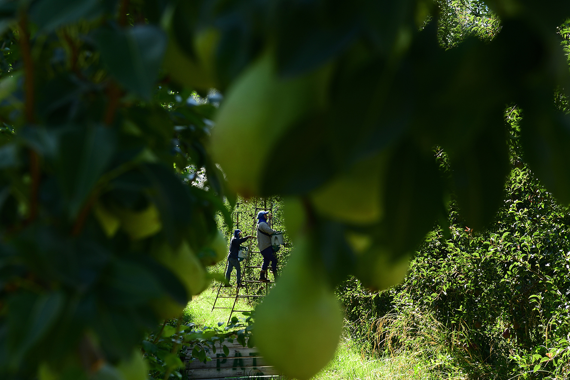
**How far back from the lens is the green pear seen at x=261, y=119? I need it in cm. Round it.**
about 42 cm

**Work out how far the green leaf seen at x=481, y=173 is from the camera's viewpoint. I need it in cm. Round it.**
about 43 cm

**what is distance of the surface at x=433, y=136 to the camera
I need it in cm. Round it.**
about 42 cm

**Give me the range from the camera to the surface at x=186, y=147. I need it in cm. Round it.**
about 51 cm

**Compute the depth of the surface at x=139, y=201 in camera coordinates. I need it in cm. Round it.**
about 44 cm

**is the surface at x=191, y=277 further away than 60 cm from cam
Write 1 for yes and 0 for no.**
0

